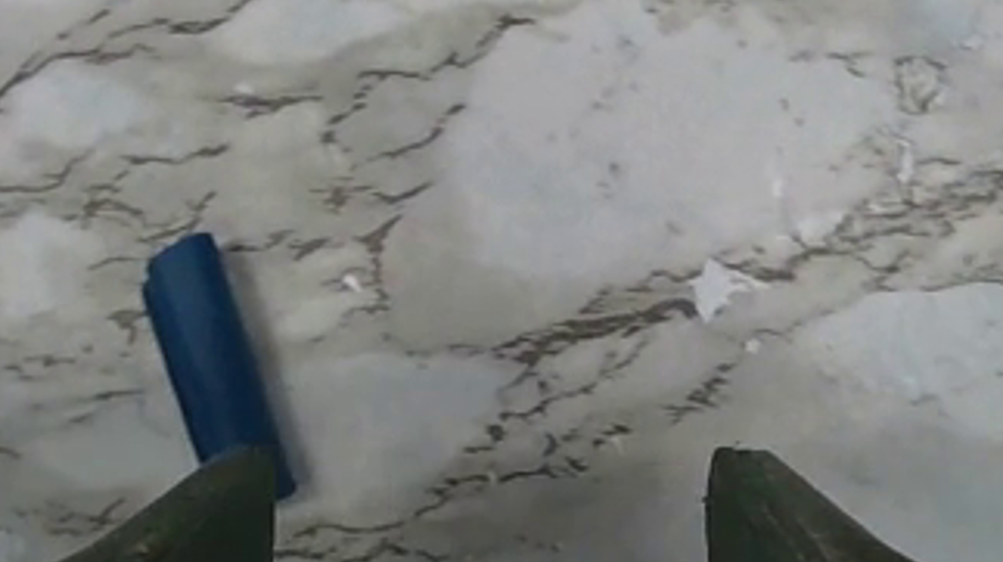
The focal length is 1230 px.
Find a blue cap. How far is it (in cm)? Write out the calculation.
Location: (212, 367)
Edges: (171, 387), (263, 357)
Size in the image = √((263 − 171)² + (387 − 357)²) = 97 px
Physical size ≈ 1.4 cm
Depth = focal length × physical size ÷ size in the image = 1230 × 1.4 ÷ 97 = 17.8 cm
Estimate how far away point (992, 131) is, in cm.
18.4
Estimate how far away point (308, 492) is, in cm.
19.1
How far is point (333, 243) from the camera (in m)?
0.191
